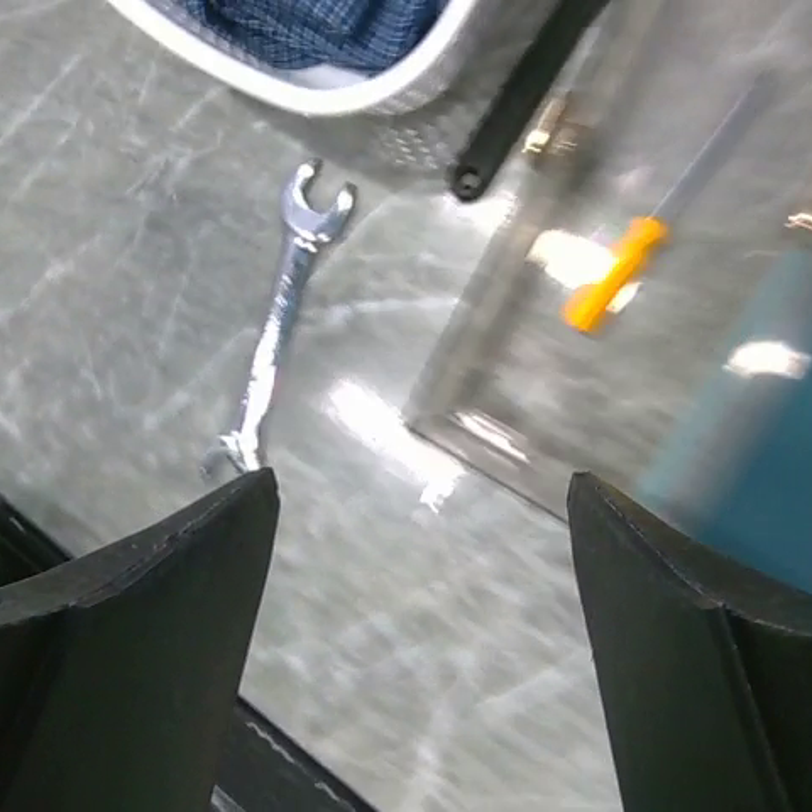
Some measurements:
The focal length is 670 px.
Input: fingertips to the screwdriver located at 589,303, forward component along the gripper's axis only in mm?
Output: 186 millimeters
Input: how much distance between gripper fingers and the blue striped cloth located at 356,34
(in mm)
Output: 300 millimeters
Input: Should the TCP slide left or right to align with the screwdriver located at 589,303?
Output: Right
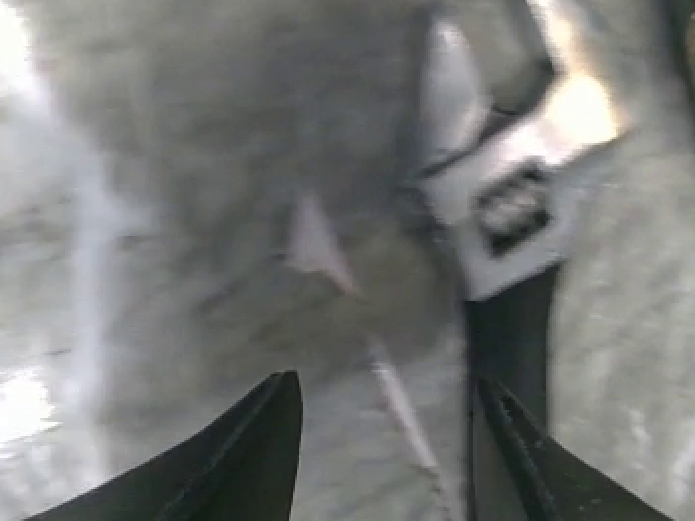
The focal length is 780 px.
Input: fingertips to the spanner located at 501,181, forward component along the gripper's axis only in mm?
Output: 43 millimeters
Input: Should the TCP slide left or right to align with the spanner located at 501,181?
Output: Right
